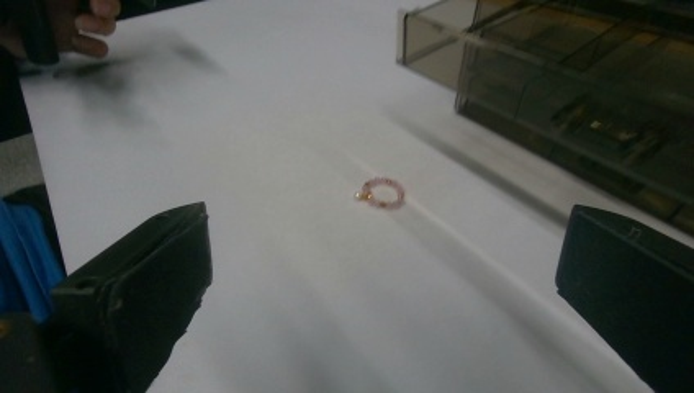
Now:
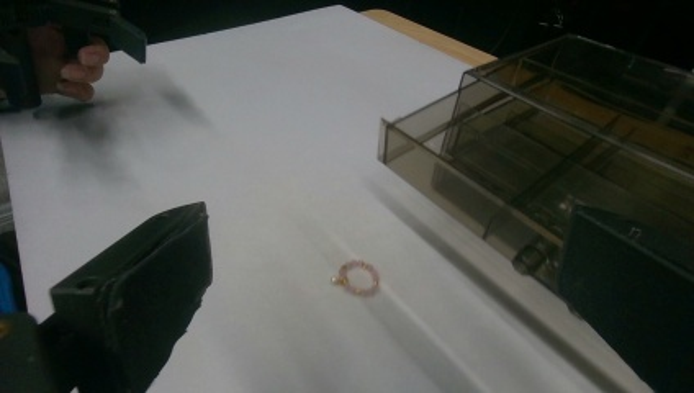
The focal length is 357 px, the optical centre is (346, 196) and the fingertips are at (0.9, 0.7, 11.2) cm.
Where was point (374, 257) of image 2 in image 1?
[398, 174]
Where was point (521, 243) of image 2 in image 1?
[550, 113]
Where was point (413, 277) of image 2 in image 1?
[440, 190]
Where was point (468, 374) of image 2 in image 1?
[506, 273]
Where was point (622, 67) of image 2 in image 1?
out of view
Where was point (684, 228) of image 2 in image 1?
out of view
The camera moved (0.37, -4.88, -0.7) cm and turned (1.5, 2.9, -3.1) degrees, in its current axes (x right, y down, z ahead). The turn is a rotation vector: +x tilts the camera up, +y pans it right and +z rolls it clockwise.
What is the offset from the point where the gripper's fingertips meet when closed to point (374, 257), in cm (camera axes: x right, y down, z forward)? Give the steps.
Match in image 1: (398, 174)
Lens distortion: small
With the camera's turn undone = (398, 174) rotated by (-1.5, -2.9, 3.1) degrees = (380, 186)
Disparity in y = 186 - 257 = -71 px
Pixels from centre = 186 - 196 = -10 px
Depth = (focal length · move down - pixels from centre · move ahead) / disparity = (357 · (-4.88) - (-10) · (-0.7)) / (-71) = (-1742.16 - 7) / (-71) = -1749.16 / (-71) = 24.6 cm
Right of the camera = (x - centre x) · depth / focal length = (374 - 346) · 24.6 / 357 = 1.9 cm
Down from the camera = (y - centre y) · depth / focal length = (257 - 196) · 24.6 / 357 = 4.2 cm
From the fingertips = (right, down, depth) - fingertips = (1.9, 4.2, 24.6) - (0.9, 0.7, 11.2) = (1.0, 3.5, 13.4) cm
Would closing now pinch that exact spot? no
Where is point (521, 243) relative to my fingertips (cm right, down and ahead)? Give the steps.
Match in image 1: (550, 113)
Lens distortion: small
With the camera's turn undone = (550, 113) rotated by (-1.5, -2.9, 3.1) degrees = (529, 135)
Disparity in y = 135 - 243 = -108 px
Pixels from centre = 135 - 196 = -61 px
Depth = (focal length · move down - pixels from centre · move ahead) / disparity = (357 · (-4.88) - (-61) · (-0.7)) / (-108) = (-1742.16 - 42.7) / (-108) = -1784.86 / (-108) = 16.5 cm
Right of the camera = (x - centre x) · depth / focal length = (521 - 346) · 16.5 / 357 = 8.1 cm
Down from the camera = (y - centre y) · depth / focal length = (243 - 196) · 16.5 / 357 = 2.2 cm
From the fingertips = (right, down, depth) - fingertips = (8.1, 2.2, 16.5) - (0.9, 0.7, 11.2) = (7.2, 1.5, 5.3) cm
Would closing now pinch that exact spot? no
